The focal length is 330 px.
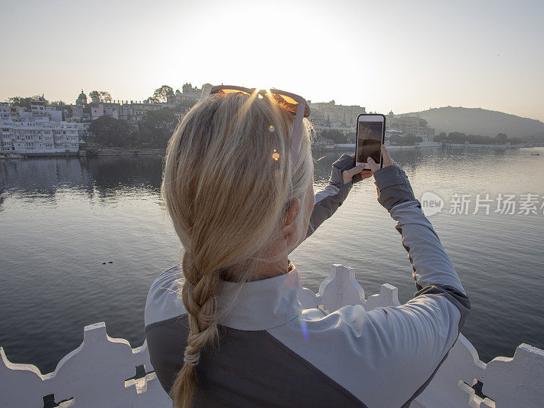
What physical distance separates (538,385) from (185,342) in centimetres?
257

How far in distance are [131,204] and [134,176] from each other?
1753 cm

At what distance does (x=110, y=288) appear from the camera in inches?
583

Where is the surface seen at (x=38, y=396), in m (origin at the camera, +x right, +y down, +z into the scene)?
(-1.78, 1.47, 2.58)

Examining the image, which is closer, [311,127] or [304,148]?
[304,148]

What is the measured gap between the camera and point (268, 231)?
77cm

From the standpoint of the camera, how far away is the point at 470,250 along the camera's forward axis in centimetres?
1710

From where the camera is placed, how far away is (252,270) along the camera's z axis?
2.63 ft

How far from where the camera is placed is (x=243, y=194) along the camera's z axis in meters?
0.74

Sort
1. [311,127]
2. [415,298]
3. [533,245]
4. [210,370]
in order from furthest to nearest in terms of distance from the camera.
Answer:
[533,245]
[311,127]
[415,298]
[210,370]

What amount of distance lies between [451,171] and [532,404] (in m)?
54.1

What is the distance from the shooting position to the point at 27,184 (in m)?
38.9

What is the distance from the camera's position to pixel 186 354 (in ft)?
2.49

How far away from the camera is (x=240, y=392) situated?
2.48 ft

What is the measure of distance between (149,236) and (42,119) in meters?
65.4

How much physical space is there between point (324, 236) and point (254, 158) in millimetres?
20660

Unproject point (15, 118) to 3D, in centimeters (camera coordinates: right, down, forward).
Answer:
(-5204, -1746, 6876)

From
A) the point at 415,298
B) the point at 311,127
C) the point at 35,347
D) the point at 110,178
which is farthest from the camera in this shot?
the point at 110,178

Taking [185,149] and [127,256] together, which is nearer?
[185,149]

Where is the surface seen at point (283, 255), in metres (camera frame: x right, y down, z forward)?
(0.03, 0.13, 0.84)

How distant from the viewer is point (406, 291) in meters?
13.3

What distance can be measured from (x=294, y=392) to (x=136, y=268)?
17875 mm

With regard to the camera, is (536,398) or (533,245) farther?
(533,245)
